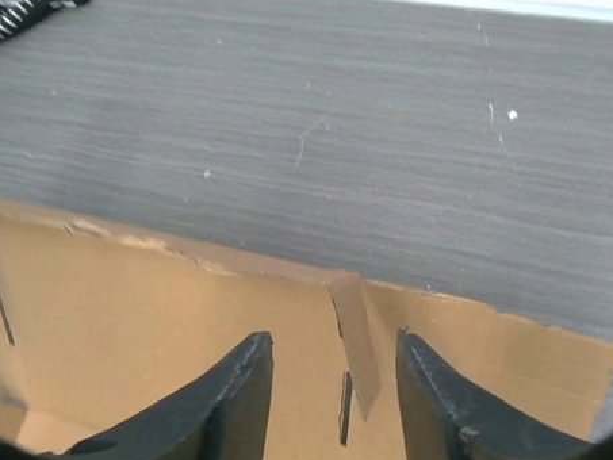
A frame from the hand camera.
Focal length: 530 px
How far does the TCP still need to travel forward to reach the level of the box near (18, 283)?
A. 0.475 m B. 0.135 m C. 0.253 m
B. 0.135 m
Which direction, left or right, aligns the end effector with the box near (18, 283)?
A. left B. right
A. left
